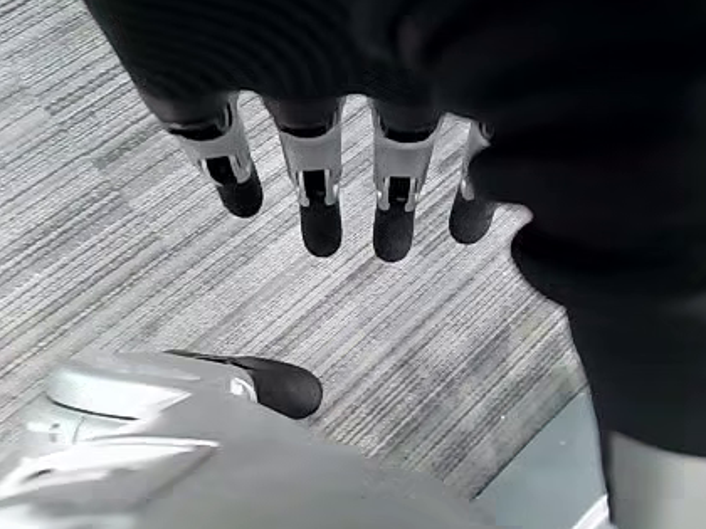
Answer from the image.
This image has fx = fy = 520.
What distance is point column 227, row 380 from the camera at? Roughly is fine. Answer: approximately 29 cm
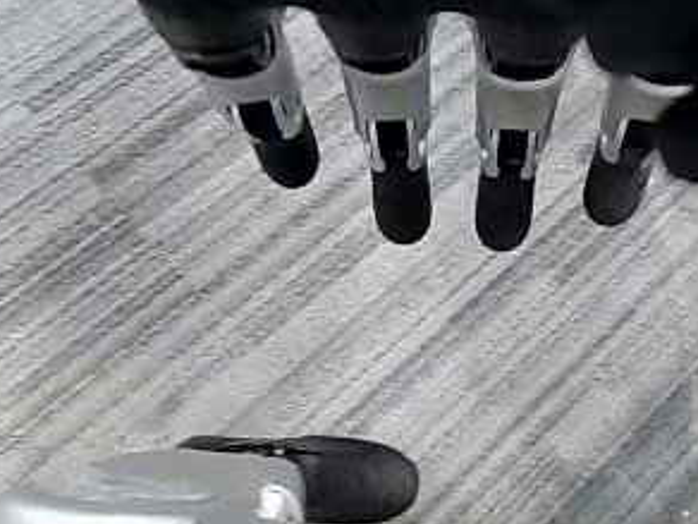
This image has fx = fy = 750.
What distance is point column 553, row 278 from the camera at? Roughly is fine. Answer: approximately 64 cm
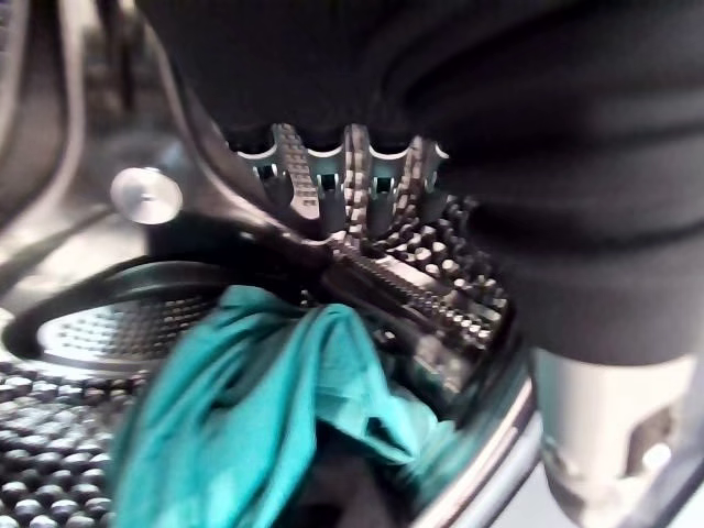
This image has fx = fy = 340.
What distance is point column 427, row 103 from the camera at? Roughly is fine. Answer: approximately 7 cm
